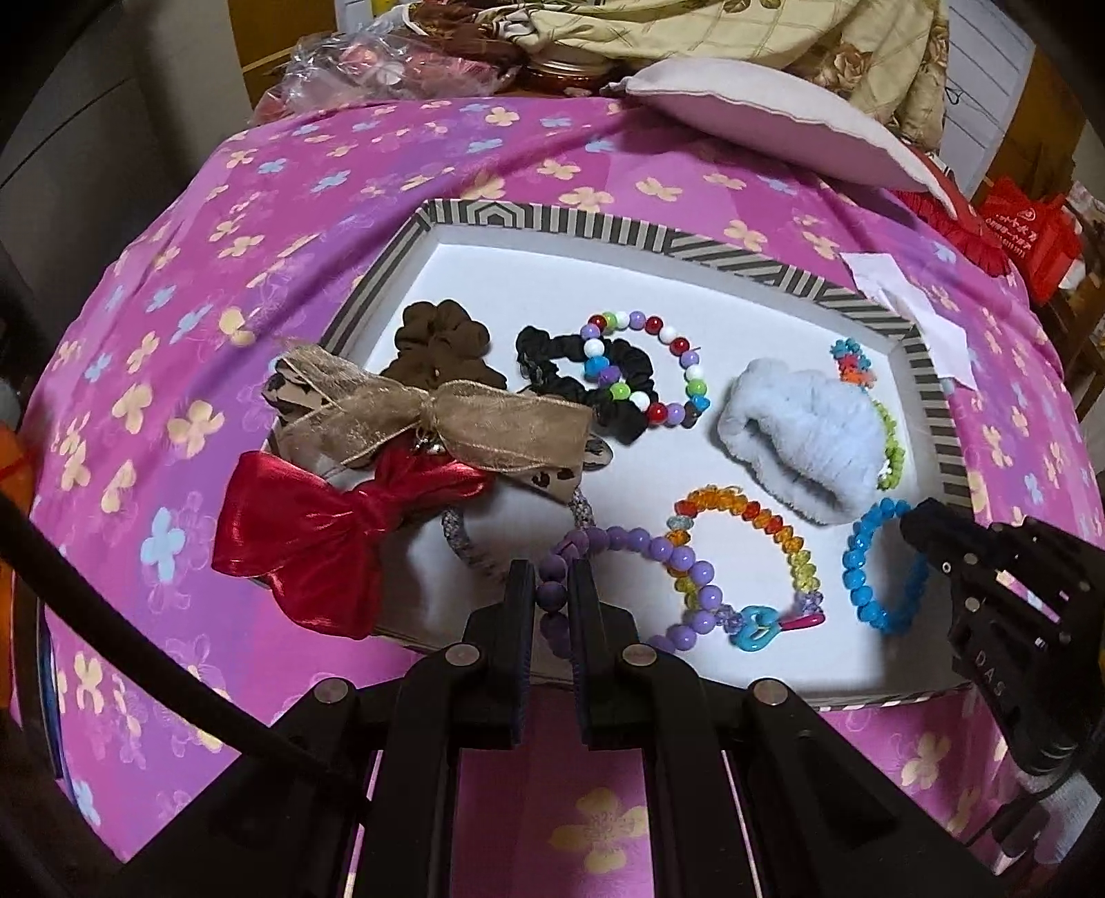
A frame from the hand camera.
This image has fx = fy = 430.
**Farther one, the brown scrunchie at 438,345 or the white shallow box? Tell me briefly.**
It would be the white shallow box.

